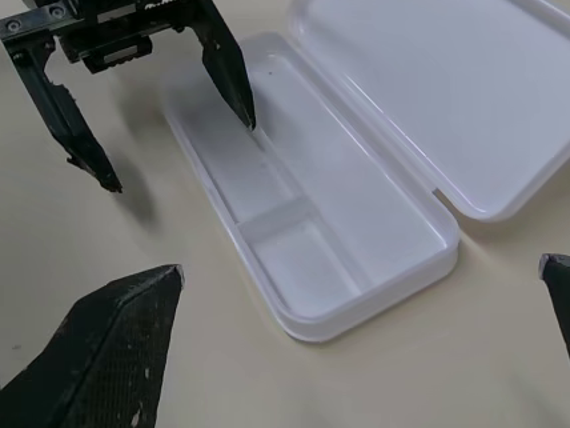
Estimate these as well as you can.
Operator: Estimate depth: the point at (540, 122).
(A) 71cm
(B) 31cm
(C) 21cm
(D) 47cm
Robot: C
Operator: How far away from the viewer does the point at (123, 140) sit?
(A) 14cm
(B) 30cm
Robot: B
Operator: In this picture, how far from the camera is the point at (139, 130)?
(A) 31cm
(B) 10cm
(C) 17cm
(D) 5cm
Robot: A
Operator: Which object lies further away from the lens, the point at (256, 304) or the point at (326, 12)?
(A) the point at (326, 12)
(B) the point at (256, 304)
Robot: A
Operator: the depth at the point at (109, 336)?
(A) 3cm
(B) 7cm
(C) 15cm
(D) 2cm
Robot: B
Operator: Find the distance between the point at (223, 68) and the camera.
(A) 60cm
(B) 28cm
(C) 41cm
(D) 89cm
Robot: B
